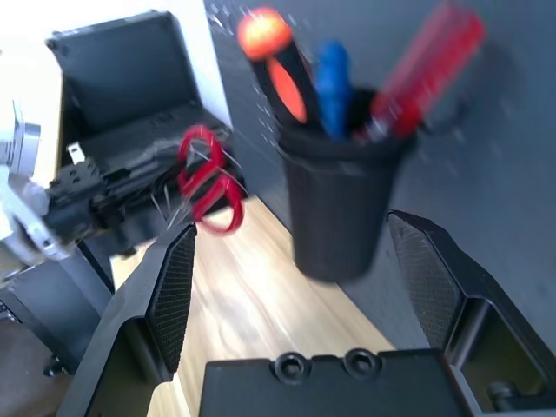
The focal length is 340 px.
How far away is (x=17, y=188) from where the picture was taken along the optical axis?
0.236m

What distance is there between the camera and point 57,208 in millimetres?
271

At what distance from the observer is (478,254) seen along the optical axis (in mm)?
245

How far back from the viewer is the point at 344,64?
183 millimetres

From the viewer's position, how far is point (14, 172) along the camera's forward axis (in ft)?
0.751

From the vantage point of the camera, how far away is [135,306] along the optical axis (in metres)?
0.084

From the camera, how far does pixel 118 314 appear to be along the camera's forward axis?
8.2 cm

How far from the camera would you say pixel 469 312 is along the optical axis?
82 millimetres

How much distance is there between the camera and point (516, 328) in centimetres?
7.1
